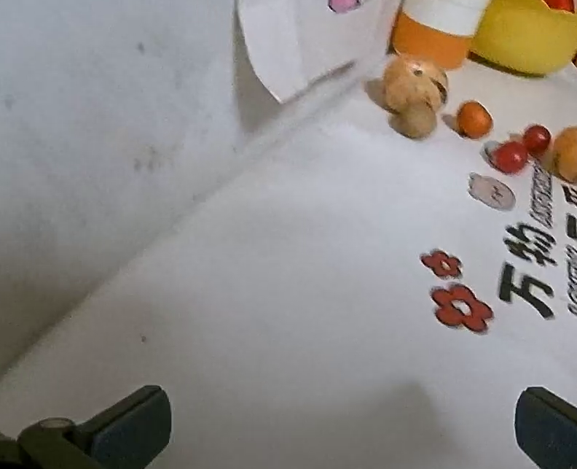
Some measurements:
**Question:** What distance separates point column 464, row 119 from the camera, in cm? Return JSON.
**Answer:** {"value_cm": 38.0}

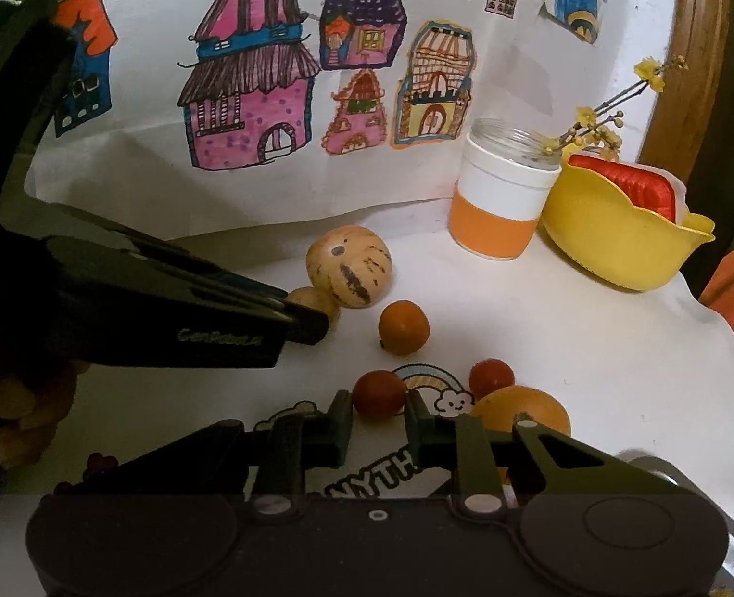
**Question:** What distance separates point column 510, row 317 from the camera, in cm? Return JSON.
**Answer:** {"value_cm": 23.9}

